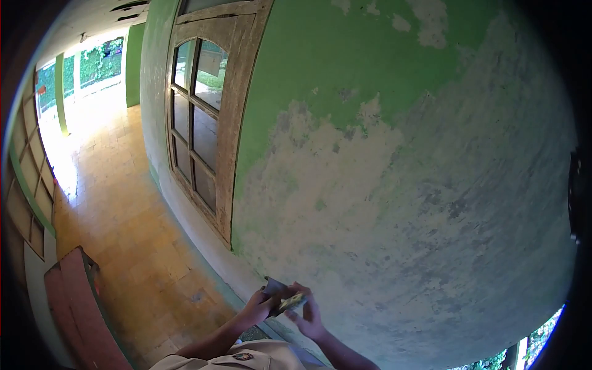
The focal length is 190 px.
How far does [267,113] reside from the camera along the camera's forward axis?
16.65 inches

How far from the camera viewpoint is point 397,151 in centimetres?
28.3

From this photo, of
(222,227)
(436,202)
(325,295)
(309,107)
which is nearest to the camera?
(436,202)

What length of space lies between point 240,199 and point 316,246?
329 millimetres

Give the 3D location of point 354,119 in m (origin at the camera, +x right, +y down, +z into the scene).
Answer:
(0.107, -0.132, 0.306)

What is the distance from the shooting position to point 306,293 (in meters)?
0.396

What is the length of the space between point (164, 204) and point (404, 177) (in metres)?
2.521

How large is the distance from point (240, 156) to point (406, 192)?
0.467 m

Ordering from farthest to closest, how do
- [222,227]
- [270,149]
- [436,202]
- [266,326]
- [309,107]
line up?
[266,326] > [222,227] > [270,149] > [309,107] > [436,202]

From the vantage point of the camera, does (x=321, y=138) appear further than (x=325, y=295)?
No

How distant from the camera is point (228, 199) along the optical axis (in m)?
0.737

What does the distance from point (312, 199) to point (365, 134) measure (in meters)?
0.208

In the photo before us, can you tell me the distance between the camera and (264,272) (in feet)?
2.682

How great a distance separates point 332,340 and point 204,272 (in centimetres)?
163.3

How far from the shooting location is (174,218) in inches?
75.05

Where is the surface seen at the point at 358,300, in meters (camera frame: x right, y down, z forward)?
(0.202, 0.334, 0.505)

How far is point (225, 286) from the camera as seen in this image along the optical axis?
1.557m

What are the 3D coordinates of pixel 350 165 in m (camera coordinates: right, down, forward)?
(0.108, -0.056, 0.353)

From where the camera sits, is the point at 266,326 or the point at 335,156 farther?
the point at 266,326

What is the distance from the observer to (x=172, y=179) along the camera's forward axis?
4.224ft

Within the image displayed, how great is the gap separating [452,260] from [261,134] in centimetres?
53.9

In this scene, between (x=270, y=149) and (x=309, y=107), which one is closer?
(x=309, y=107)

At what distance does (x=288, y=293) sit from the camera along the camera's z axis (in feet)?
1.364
